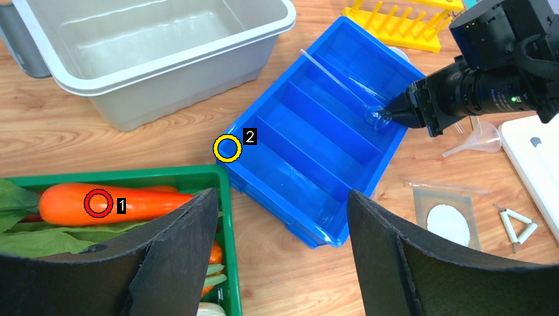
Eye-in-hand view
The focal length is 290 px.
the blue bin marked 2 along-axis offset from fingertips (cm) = 17.1
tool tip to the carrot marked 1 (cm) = 24.2
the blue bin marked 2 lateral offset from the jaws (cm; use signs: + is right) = -7.5
